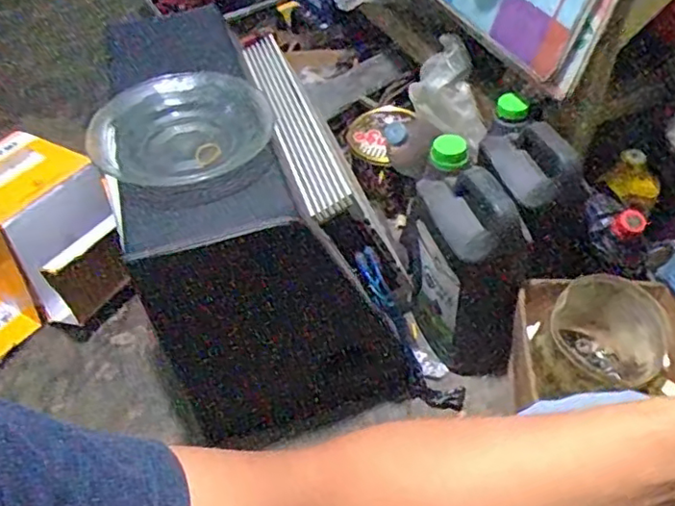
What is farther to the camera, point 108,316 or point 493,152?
point 108,316

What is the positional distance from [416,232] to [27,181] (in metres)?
0.652

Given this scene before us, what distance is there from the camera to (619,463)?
0.303 metres

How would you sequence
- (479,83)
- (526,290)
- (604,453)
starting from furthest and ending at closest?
(479,83)
(526,290)
(604,453)

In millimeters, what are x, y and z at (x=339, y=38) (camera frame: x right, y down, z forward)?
(6, -519, 1497)

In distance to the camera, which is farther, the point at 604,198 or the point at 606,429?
the point at 604,198

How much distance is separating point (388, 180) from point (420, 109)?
0.144 meters

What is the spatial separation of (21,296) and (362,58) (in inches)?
35.39

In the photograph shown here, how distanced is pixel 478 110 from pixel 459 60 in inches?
3.43

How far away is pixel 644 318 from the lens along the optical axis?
2.713ft

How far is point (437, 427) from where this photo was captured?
360 millimetres

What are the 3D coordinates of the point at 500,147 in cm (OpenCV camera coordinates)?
(24.6, -15.9, 92.9)

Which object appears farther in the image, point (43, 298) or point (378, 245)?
point (43, 298)

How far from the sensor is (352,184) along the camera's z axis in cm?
116.6

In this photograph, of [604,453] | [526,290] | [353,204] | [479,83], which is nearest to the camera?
[604,453]

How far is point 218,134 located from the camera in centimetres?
77.7

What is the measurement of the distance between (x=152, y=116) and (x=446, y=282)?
1.537 feet

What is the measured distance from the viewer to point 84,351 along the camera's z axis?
1063 millimetres

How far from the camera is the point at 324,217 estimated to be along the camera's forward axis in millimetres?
765

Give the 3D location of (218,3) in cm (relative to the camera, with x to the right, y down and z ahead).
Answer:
(-33.5, -70.4, 174.1)

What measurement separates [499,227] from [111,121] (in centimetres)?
52.3

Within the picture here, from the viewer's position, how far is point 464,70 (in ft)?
3.303

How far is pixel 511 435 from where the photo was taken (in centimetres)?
33.6
